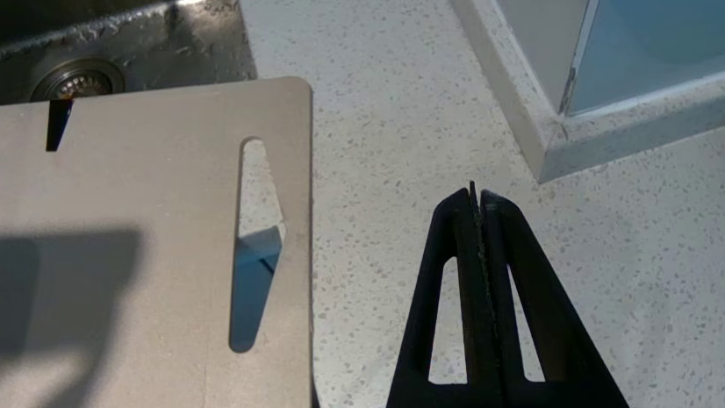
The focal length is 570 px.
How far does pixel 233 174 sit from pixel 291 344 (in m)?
0.124

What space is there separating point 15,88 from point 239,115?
491mm

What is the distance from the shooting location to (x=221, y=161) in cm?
39.8

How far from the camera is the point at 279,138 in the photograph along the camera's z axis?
1.323ft

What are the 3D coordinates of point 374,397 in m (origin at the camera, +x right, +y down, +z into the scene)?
(0.007, 0.109, 0.317)

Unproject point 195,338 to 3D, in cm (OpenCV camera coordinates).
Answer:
(-9.7, 7.9, 34.3)

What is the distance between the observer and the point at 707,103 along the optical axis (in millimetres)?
344

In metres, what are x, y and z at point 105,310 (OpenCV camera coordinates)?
(-0.153, 0.064, 0.358)

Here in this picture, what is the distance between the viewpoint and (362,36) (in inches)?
17.29

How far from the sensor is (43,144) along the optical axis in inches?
16.38

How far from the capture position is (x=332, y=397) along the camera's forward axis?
12.57 inches

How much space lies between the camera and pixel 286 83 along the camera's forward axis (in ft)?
1.392

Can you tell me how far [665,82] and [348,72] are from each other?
21.7 centimetres

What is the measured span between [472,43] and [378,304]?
0.203 m

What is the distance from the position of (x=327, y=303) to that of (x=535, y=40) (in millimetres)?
204

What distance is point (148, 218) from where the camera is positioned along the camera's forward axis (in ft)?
1.257

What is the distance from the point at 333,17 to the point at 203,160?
15.2cm

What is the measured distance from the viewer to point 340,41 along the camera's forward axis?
0.440 meters
